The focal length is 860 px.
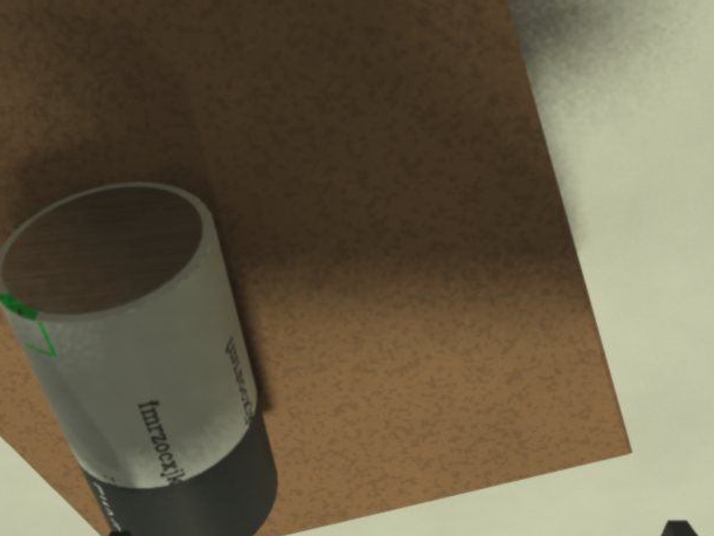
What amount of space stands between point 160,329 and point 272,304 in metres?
0.040

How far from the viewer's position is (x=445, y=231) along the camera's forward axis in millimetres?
147

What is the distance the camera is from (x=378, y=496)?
19.5cm

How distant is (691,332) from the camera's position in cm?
25.1

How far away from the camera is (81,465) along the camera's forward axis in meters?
0.141

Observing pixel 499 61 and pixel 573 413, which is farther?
pixel 573 413

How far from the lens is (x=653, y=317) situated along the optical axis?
247 mm

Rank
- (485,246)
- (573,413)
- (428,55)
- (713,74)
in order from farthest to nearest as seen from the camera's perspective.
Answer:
(713,74)
(573,413)
(485,246)
(428,55)

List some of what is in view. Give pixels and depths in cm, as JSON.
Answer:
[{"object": "box", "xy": [309, 187], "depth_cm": 14.0}, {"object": "battery", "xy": [144, 363], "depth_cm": 12.0}]

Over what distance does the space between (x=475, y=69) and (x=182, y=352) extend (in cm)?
5.9

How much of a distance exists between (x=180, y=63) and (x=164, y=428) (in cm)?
5.4

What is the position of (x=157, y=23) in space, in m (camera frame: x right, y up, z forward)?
(-0.028, 0.035, 0.122)

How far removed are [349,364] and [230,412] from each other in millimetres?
35

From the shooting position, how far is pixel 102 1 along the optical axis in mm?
119

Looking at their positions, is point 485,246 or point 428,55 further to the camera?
point 485,246

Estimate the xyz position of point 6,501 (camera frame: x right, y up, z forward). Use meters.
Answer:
(-0.121, -0.081, 0.294)

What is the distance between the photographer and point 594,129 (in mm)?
207

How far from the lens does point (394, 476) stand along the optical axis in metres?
0.190
